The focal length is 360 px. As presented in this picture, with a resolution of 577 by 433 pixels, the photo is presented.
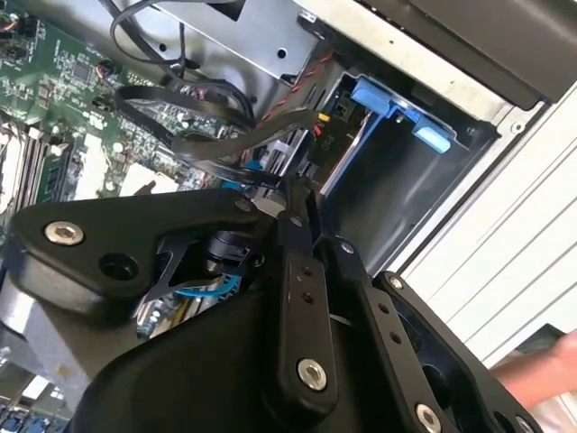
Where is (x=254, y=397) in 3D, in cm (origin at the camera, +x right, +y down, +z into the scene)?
(-0.6, 3.4, 6.5)

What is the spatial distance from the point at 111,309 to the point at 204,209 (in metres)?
0.04

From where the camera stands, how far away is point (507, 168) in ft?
1.03

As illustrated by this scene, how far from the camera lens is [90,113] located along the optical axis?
0.989 feet

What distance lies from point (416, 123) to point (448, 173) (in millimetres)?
31

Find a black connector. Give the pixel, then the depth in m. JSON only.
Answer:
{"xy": [317, 122], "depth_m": 0.156}

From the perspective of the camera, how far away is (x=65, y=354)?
6.3 cm

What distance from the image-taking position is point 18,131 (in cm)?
31.0

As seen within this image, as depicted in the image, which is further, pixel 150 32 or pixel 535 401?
pixel 535 401

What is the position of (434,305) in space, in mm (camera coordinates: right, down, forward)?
(161, 99, 390)

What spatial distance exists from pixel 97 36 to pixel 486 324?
478mm

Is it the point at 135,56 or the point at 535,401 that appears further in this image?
the point at 535,401

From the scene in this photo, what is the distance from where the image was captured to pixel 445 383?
94 mm

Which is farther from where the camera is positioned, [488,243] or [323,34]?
[488,243]

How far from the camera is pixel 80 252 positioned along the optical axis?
6.9 centimetres

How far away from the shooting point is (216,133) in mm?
302

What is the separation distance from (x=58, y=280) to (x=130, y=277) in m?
0.01

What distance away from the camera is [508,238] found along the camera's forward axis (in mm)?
347
